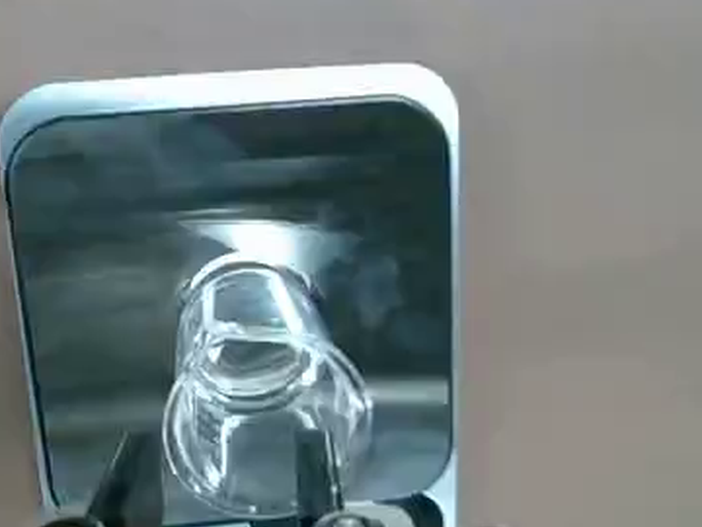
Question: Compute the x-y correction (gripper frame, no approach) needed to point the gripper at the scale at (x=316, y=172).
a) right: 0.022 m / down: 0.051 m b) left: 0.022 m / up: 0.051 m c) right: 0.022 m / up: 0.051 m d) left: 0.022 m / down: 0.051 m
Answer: c) right: 0.022 m / up: 0.051 m

